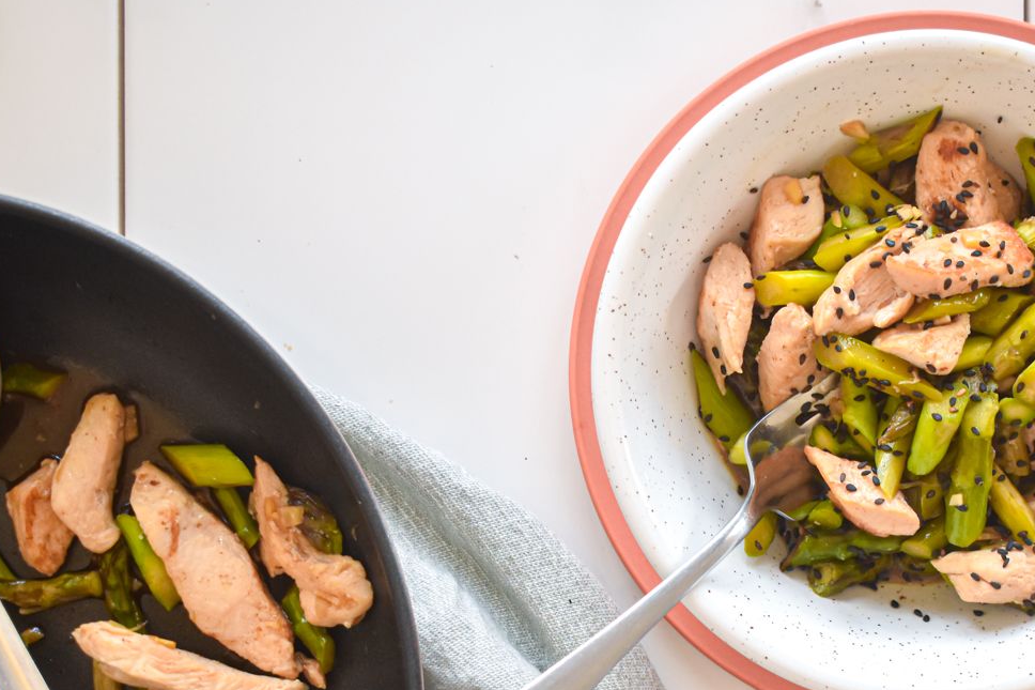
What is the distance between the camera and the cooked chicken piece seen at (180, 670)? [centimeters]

42.9 centimeters

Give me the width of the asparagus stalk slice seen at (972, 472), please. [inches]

0.5 inches

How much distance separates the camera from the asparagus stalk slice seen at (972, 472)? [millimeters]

431 millimeters

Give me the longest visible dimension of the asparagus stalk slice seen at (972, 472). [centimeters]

4.4 centimeters

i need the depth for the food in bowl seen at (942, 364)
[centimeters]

42.7 centimeters

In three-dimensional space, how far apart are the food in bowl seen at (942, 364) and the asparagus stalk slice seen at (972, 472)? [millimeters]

32 millimeters

